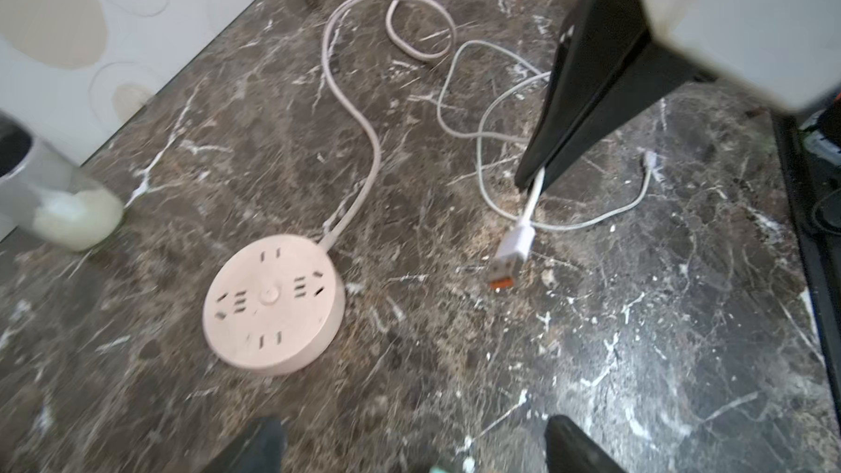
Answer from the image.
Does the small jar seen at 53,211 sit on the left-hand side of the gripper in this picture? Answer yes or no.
yes
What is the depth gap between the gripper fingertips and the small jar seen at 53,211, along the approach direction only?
roughly 7.7 in
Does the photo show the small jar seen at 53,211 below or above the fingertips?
above
